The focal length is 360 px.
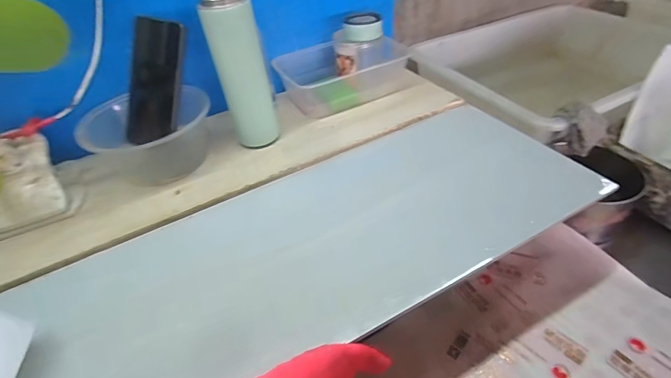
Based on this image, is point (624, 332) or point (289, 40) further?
point (289, 40)

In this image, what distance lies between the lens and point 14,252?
1.386 feet

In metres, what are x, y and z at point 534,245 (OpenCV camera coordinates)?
(0.279, 0.079, 0.508)

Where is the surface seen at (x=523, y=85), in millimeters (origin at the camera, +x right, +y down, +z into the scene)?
(467, -256, 902)

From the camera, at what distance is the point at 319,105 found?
1.975 ft

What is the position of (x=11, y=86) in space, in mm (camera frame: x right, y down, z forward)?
(-407, -129, 456)

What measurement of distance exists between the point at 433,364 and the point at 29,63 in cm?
52.7

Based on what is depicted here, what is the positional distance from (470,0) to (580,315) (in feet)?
2.178

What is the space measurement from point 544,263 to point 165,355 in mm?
505

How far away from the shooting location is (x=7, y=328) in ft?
0.986

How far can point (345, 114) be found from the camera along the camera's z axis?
58.4cm

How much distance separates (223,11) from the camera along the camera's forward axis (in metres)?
0.428

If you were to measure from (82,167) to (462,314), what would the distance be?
565 millimetres

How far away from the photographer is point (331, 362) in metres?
0.297

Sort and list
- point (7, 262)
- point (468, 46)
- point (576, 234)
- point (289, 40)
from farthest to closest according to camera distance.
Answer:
point (468, 46)
point (289, 40)
point (576, 234)
point (7, 262)

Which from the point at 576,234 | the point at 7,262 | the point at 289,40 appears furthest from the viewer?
the point at 289,40

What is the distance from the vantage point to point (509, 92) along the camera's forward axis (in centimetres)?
92.5

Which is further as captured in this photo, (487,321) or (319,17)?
(319,17)

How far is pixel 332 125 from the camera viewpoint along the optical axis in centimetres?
57.1

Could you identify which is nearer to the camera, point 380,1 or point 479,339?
point 479,339

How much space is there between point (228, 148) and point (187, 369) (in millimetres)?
301

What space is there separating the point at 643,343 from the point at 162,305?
56.7 cm

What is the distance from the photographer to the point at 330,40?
0.641 meters
